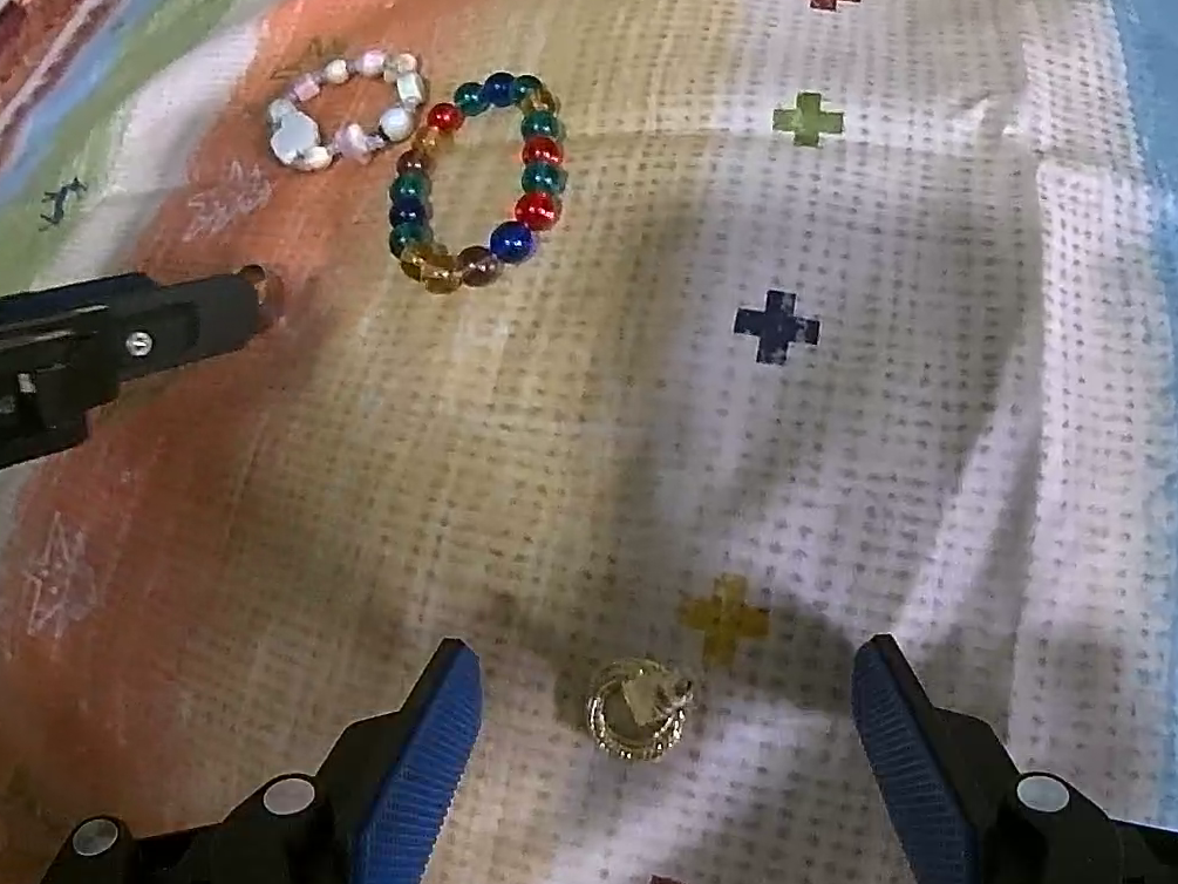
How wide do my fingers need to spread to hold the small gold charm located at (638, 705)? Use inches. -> About 0.7 inches
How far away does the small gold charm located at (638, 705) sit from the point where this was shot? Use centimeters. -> About 12.2 centimeters
